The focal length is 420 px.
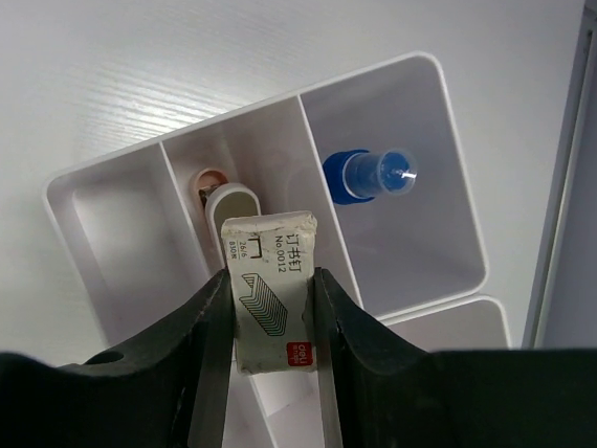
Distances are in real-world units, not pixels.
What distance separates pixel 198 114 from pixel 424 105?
0.464ft

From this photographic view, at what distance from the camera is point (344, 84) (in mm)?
152

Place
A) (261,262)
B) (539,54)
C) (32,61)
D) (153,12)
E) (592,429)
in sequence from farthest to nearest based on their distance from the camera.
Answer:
(539,54) → (153,12) → (32,61) → (261,262) → (592,429)

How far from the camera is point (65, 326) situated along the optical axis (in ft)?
0.734

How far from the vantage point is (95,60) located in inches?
8.74

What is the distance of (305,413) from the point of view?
26.9 centimetres

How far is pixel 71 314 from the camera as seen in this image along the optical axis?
0.225 m

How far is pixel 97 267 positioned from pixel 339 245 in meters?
0.144

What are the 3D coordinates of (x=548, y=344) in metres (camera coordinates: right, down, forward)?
(0.244, 0.118, 0.406)

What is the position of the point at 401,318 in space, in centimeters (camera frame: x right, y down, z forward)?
(4.1, 3.8, 16.6)

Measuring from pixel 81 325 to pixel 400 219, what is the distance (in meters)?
0.182

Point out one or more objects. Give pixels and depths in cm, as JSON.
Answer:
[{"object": "white organizer tray", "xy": [111, 222], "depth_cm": 22.8}]

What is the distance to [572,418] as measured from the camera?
3.1 cm

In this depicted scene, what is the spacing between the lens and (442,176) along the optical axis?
16.3 cm

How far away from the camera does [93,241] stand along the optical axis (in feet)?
0.739

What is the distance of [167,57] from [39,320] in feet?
0.536

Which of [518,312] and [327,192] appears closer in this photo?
[327,192]

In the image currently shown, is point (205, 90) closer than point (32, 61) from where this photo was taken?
No
